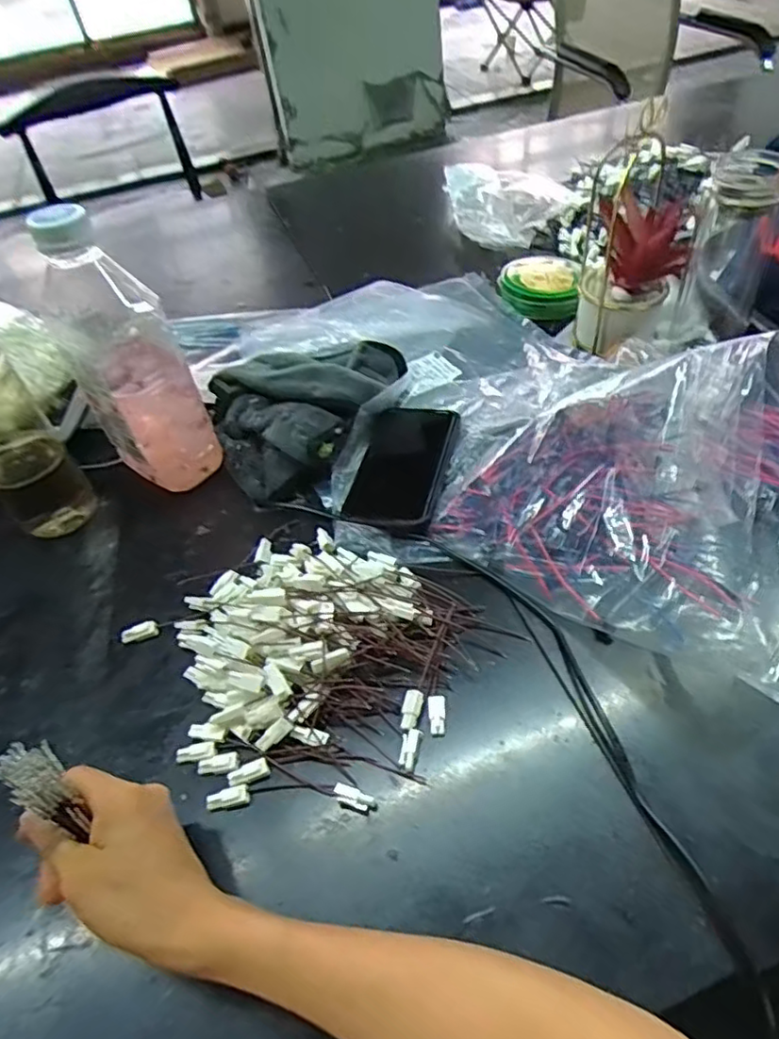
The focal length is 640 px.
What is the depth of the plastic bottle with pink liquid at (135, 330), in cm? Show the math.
Endpoints: (45, 207), (197, 487)
Actual span ≈ 25.5 cm
Span in pixels = √((197 - 45)² + (487 - 207)²) = 319 px
Distance from the camera = focal length × actual span / span in pixels = 640 × 25.5 / 319 = 51.2 cm
